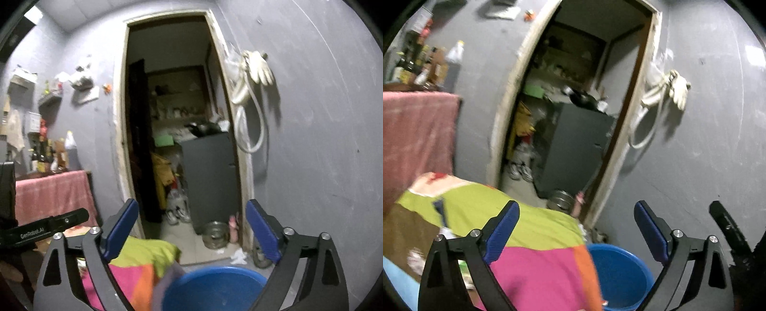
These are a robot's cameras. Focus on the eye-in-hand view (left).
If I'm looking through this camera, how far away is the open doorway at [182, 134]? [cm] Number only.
206.9
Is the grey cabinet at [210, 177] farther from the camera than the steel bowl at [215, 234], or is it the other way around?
grey cabinet
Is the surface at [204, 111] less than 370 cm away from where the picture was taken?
yes
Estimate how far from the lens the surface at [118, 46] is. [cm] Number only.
75.5
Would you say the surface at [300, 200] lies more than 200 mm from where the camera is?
yes
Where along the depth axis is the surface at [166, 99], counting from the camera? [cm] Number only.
205.4
